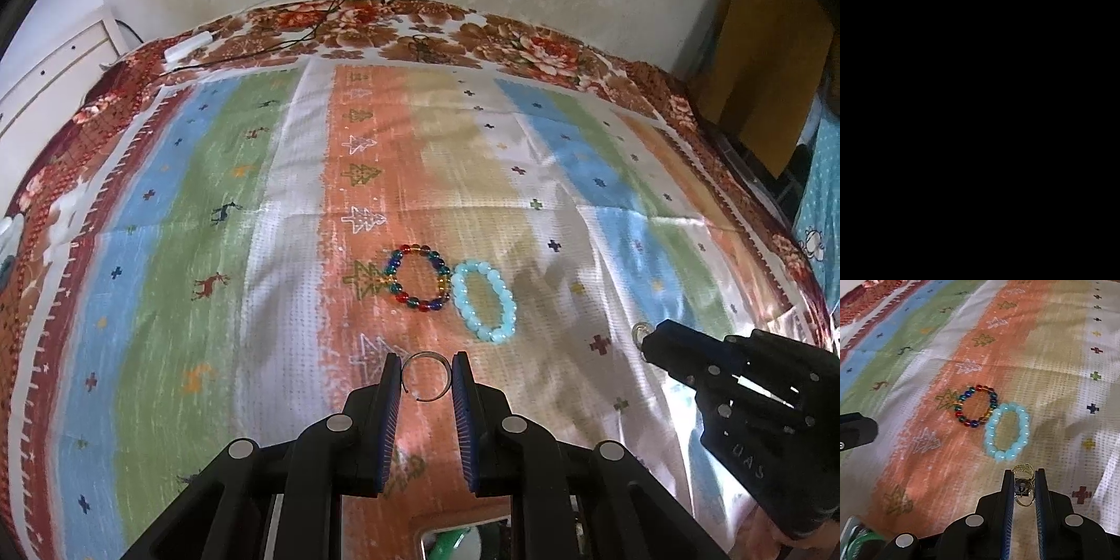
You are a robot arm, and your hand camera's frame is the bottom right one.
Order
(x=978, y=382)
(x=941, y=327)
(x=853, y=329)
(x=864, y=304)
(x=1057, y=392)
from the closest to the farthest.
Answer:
(x=1057, y=392), (x=978, y=382), (x=941, y=327), (x=853, y=329), (x=864, y=304)

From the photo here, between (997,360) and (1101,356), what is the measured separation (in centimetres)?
16.2

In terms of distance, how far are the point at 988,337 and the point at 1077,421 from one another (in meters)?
0.222

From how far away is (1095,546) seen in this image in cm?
5.7

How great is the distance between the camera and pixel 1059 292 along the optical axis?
1.472 feet

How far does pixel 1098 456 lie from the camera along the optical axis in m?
0.216

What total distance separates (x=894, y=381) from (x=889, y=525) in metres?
0.226

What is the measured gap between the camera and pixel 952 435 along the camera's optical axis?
0.277 meters

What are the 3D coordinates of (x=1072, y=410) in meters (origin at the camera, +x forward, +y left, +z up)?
(0.258, -0.112, 0.012)

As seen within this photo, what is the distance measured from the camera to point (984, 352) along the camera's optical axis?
360 millimetres

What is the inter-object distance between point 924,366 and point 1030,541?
11.86 inches

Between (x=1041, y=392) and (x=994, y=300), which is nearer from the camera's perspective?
(x=1041, y=392)

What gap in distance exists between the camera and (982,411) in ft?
0.955

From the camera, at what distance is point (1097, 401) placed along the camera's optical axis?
0.848 ft

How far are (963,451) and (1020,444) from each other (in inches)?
2.55

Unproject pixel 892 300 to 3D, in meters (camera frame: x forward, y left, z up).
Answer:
(0.608, 0.296, 0.369)

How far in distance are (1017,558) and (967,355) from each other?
303 millimetres

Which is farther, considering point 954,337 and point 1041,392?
point 954,337

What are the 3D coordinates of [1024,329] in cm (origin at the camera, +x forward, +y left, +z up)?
(37.7, -7.3, 16.1)

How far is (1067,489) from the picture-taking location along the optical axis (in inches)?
8.11

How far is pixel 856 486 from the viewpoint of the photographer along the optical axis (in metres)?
0.254

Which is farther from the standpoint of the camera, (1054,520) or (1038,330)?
(1038,330)

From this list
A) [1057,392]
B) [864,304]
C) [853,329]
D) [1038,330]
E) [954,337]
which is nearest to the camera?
[1057,392]
